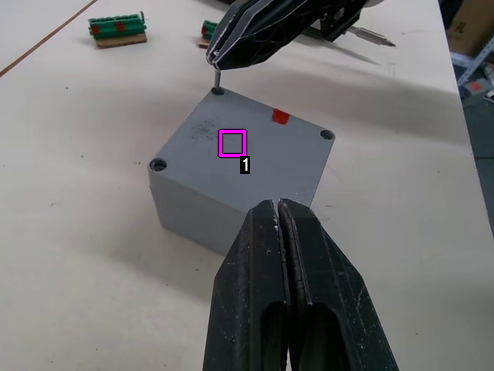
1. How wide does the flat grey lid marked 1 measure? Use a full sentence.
The width across the flat grey lid marked 1 works out to 72 mm.
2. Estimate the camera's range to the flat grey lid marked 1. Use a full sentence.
The image puts the flat grey lid marked 1 at a depth of 150 mm.
